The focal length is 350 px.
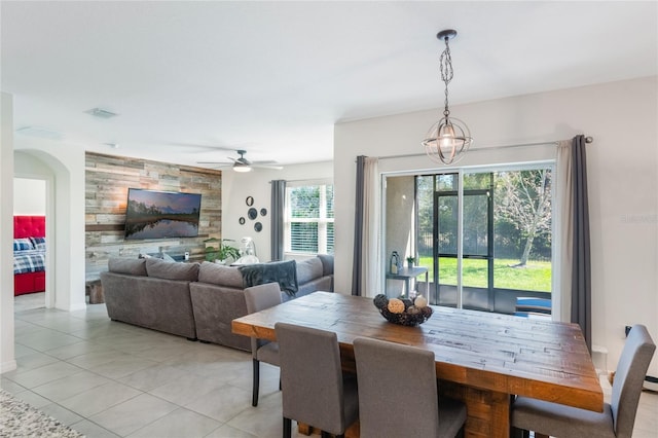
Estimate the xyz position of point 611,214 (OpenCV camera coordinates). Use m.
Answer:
(2.53, -0.04, 3.14)

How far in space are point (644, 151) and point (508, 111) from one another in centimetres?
116

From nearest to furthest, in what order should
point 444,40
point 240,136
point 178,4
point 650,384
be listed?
point 178,4 < point 444,40 < point 650,384 < point 240,136

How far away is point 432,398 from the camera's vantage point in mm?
1612

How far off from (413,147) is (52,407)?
414 cm

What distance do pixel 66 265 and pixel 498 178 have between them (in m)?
6.62

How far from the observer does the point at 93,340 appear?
172 inches

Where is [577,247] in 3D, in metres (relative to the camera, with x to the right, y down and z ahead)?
(2.24, 0.25, 3.16)

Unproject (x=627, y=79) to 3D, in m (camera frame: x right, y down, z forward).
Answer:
(2.62, -1.22, 3.08)

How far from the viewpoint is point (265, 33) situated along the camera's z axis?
230 centimetres

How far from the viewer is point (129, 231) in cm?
670

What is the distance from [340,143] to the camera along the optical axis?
179 inches

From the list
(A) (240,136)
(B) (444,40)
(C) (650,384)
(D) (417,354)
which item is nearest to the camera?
(D) (417,354)

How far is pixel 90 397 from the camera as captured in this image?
2979 millimetres

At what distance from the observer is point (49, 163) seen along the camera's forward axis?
18.7ft

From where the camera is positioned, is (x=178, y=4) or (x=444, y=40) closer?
(x=178, y=4)

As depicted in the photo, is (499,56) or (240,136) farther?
(240,136)

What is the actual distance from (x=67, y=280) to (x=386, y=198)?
17.6 feet

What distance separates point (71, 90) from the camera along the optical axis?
336 cm

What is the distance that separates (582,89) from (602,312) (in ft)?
6.69

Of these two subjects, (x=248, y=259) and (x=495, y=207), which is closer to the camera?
(x=495, y=207)

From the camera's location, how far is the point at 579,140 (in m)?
3.16

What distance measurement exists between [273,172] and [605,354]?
656 centimetres
